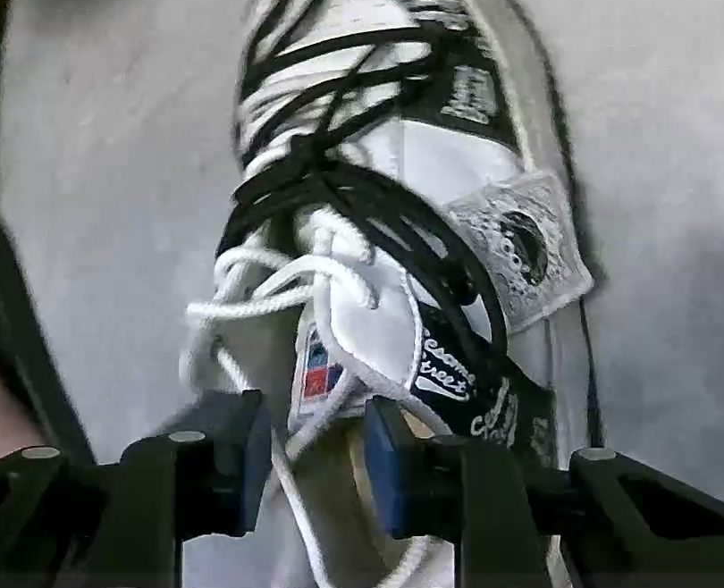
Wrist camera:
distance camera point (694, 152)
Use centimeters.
I'd estimate 20.3cm.

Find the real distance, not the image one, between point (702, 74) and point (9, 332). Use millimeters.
Just about 458mm.

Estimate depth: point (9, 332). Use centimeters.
43.8cm from the camera.

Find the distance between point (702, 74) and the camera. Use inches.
Roughly 7.8in.

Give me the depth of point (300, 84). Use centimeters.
That's 21.0cm.

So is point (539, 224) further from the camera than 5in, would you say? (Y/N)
Y.

